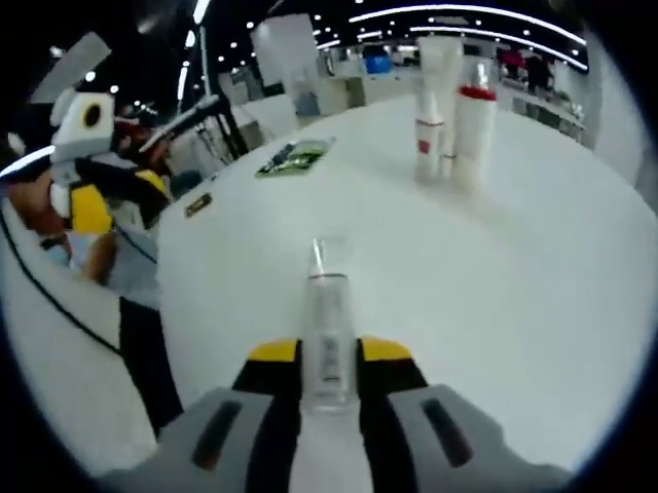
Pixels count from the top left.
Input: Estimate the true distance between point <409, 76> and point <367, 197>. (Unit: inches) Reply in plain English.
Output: Roughly 100.8 inches.
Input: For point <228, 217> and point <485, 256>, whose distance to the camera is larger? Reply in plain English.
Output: The farther one is point <228, 217>.
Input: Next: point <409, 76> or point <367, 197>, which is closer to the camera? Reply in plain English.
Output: Point <367, 197> sits closer.
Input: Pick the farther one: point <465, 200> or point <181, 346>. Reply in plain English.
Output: It's point <465, 200>.
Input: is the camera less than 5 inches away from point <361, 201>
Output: no
